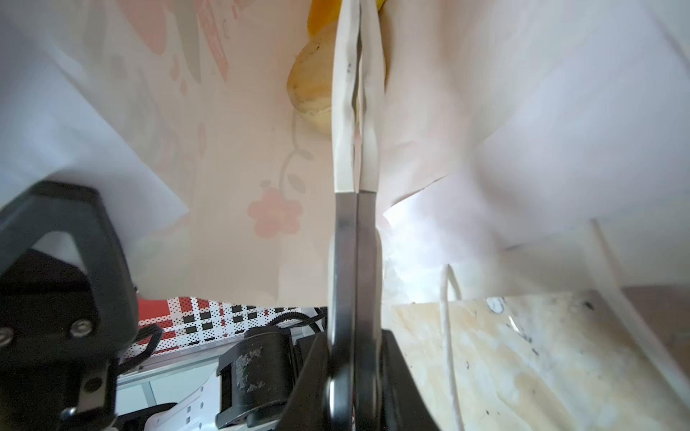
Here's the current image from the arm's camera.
Q: What distance is the spot at pixel column 532, row 256 from the camera at? I need it in centimetres. Answer in JSON.
A: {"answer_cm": 10.5}
Q: Which lies at the greater depth: the spot at pixel column 170, row 316 or the spot at pixel column 619, row 38? Answer in JSON.
A: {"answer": "spot at pixel column 170, row 316"}
Q: what is distance of the spot at pixel column 448, row 376 to the camera
I need it in centimetres. Answer in JSON.
A: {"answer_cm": 16.1}
Q: How far is the spot at pixel column 532, row 256 from the spot at pixel column 361, row 313? I need it in centimetres. Answer in JSON.
A: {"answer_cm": 8.3}
Q: In this picture, how far from the camera is the spot at pixel column 361, row 313? I need it in centimetres. Answer in JSON.
A: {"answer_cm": 7.3}
Q: does the spot at pixel column 578, row 295 exceed 5 cm in distance from the camera
Answer in JSON.
A: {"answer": true}
Q: camera to the spot at pixel column 454, row 240 distance pls
I need it in centimetres. Answer in JSON.
A: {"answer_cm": 14.5}
Q: How far is the spot at pixel column 454, row 240 located from the spot at pixel column 448, row 376? I need it in centimetres. Answer in JSON.
A: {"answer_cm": 8.8}
